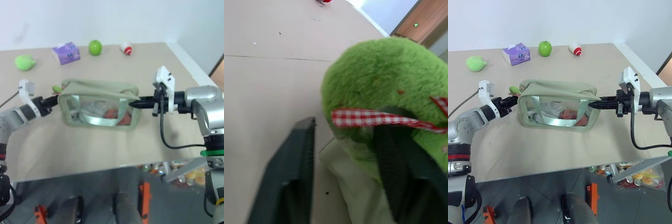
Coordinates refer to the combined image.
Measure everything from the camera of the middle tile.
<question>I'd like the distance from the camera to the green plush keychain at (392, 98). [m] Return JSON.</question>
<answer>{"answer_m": 0.083}</answer>
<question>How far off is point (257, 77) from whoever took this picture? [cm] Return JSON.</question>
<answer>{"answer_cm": 19.0}</answer>
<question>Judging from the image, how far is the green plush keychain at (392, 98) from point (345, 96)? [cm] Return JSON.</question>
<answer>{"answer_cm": 2.1}</answer>
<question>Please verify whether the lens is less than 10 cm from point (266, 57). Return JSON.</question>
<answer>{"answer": false}</answer>
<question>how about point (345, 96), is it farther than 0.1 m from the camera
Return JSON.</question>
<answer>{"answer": false}</answer>
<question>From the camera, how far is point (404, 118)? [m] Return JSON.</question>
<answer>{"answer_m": 0.085}</answer>
